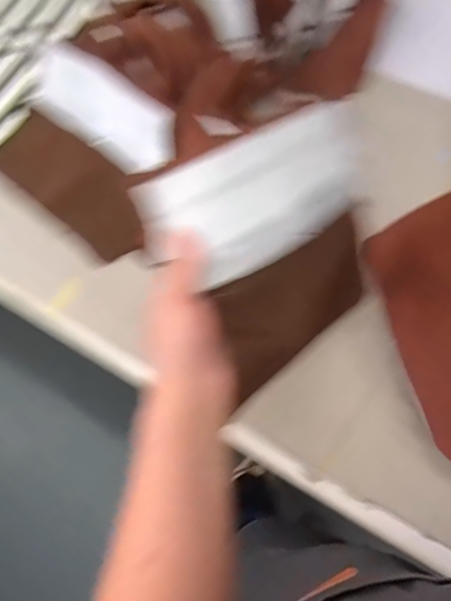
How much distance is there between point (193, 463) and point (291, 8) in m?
0.606

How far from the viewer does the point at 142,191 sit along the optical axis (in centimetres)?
30.8

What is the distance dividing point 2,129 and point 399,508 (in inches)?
28.28

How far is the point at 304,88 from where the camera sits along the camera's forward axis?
0.665 metres

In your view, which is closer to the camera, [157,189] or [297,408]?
[157,189]

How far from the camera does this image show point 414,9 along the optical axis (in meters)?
0.672

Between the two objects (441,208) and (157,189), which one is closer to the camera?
(157,189)

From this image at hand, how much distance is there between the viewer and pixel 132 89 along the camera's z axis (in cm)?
51.6

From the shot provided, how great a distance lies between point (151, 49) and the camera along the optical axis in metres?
0.504

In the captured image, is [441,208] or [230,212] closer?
[230,212]

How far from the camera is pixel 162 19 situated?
53.4cm

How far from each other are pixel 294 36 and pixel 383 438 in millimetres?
545

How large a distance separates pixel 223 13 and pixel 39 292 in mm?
408

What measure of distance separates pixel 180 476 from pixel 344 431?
277 millimetres

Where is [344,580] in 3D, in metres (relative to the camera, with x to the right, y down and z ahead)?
(0.117, 0.277, 0.432)

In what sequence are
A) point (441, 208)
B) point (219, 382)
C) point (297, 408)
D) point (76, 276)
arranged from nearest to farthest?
1. point (219, 382)
2. point (441, 208)
3. point (297, 408)
4. point (76, 276)

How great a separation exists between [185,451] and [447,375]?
273 millimetres

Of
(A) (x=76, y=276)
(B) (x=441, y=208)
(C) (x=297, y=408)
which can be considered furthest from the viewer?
(A) (x=76, y=276)

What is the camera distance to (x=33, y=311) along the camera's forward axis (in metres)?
0.546

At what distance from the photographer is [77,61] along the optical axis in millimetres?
536

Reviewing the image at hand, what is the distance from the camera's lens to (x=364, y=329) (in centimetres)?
50.8

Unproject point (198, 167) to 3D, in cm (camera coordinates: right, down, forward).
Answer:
(-2.0, -9.7, 31.7)

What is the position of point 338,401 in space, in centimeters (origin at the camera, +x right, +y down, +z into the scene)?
(13.0, 11.7, 50.2)
